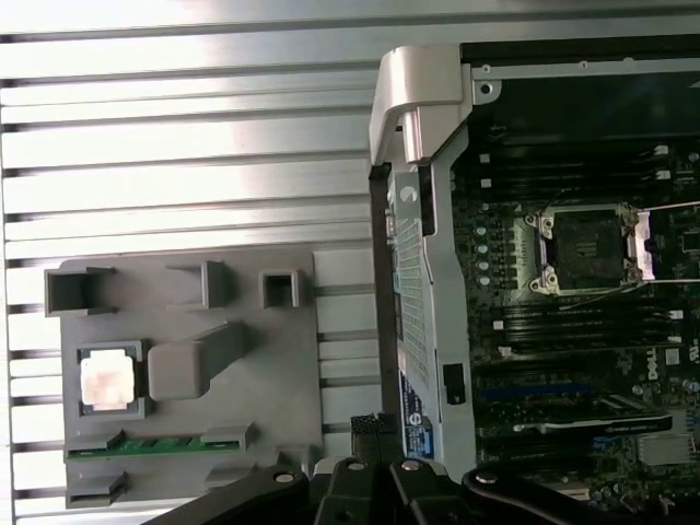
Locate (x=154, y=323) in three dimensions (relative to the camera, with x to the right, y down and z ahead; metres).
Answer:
(-0.165, 0.048, 0.370)

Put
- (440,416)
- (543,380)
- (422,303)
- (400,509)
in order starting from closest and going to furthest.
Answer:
1. (400,509)
2. (440,416)
3. (422,303)
4. (543,380)

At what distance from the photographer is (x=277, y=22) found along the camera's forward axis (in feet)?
1.273

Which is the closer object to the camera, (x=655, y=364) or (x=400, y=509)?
(x=400, y=509)

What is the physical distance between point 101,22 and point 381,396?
0.411 m

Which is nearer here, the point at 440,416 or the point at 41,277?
the point at 440,416

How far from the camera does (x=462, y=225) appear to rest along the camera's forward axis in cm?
36.2

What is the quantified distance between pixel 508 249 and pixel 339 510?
1.014ft

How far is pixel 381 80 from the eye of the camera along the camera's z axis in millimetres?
234

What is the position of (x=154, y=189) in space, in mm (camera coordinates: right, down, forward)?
(-170, -68, 380)

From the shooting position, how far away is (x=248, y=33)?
1.268 ft

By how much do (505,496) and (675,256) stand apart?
14.38 inches

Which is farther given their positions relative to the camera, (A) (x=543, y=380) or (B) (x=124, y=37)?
(B) (x=124, y=37)

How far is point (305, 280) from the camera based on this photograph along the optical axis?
0.375 metres

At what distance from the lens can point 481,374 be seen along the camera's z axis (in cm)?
35.9

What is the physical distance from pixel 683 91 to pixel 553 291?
0.164 m

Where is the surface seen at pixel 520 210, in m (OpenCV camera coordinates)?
(0.145, -0.047, 0.363)

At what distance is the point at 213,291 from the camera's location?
0.347 metres

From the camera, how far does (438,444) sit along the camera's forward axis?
21.6cm

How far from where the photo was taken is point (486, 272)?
0.360 m

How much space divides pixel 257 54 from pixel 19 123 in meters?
0.220

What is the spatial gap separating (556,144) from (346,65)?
195 millimetres

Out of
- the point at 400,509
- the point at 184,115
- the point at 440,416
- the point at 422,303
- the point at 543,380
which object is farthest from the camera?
the point at 184,115
